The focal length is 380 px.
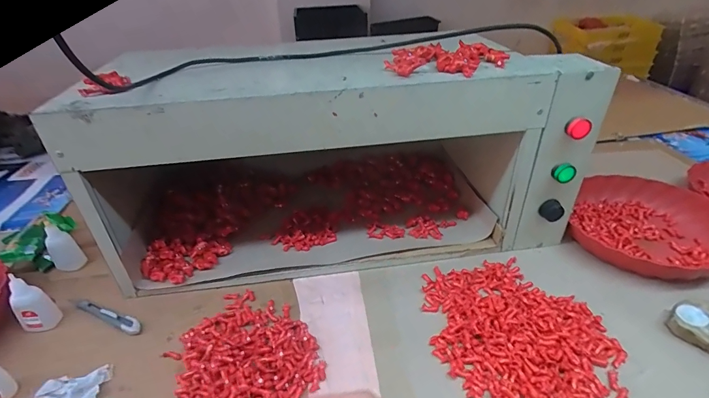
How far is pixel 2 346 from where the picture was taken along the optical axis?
50.3 centimetres

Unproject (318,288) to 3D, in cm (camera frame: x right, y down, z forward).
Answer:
(-5.4, 13.4, 57.2)

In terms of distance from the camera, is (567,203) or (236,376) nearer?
(236,376)

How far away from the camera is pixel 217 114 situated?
44.7 cm

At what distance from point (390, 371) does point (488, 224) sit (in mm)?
292

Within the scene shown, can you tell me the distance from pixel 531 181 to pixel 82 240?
76.4 cm

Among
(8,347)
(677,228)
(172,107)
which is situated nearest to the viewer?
(172,107)

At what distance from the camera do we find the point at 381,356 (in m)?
0.480

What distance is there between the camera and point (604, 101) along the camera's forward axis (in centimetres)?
49.4

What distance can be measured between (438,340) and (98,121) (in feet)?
1.570

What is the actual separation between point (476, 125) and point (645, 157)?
536mm

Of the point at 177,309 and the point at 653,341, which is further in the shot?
the point at 177,309

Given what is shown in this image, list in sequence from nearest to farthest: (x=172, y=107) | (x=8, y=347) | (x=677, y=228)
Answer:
(x=172, y=107)
(x=8, y=347)
(x=677, y=228)

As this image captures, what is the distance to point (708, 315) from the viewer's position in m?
0.472

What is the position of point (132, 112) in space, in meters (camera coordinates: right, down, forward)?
(-0.252, -0.098, 0.434)

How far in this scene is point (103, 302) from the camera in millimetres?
562

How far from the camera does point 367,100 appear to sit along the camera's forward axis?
0.444 m

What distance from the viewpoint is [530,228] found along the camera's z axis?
59.7cm

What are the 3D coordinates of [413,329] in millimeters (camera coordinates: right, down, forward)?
(77, 171, 499)

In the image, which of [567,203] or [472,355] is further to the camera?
[567,203]

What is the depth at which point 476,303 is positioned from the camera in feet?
1.692

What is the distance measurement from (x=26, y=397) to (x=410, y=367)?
461mm

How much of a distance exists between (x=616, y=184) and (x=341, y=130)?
0.577 meters
